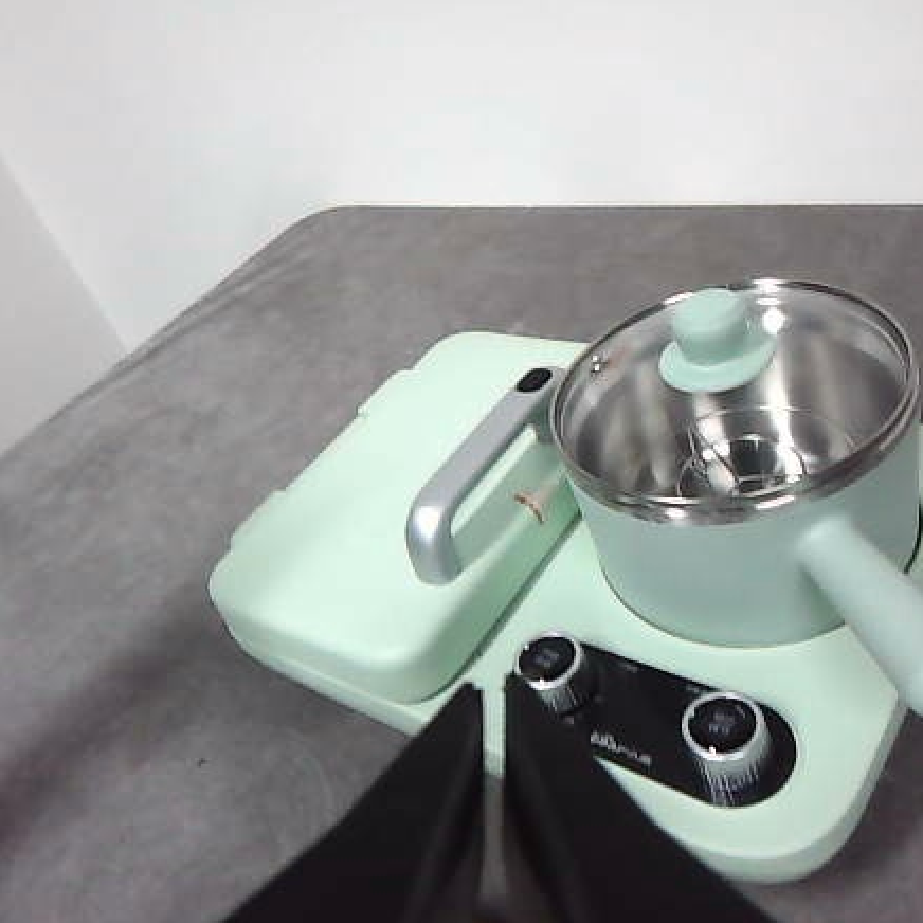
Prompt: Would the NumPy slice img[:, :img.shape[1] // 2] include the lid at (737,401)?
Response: no

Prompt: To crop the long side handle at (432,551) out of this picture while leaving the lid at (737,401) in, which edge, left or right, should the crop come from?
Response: left

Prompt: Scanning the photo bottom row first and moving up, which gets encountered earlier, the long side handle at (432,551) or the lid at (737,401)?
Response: the long side handle

